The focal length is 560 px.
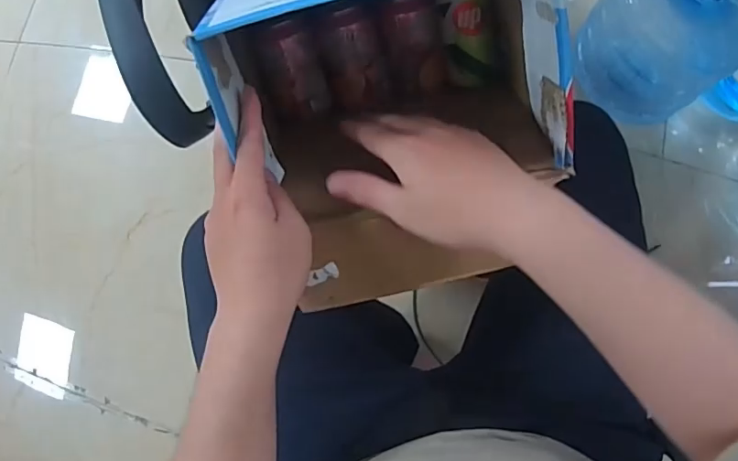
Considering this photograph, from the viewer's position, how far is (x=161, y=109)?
58.5 cm

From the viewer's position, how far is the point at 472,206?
0.363 metres

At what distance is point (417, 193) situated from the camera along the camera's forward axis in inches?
15.31

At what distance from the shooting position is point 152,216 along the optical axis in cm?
118.4

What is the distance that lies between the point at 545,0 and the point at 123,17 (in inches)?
18.50

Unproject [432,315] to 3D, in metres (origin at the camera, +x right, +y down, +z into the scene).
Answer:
(0.123, 0.166, 1.079)

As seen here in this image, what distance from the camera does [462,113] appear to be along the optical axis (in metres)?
0.587

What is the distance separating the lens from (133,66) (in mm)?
572

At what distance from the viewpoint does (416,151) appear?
39.6 centimetres

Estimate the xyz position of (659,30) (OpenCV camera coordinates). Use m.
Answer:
(0.497, -0.340, 0.825)

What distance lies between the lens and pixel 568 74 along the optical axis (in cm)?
39.1

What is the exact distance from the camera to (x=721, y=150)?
3.750ft

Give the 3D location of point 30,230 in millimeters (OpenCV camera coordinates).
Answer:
(-822, 2, 1190)
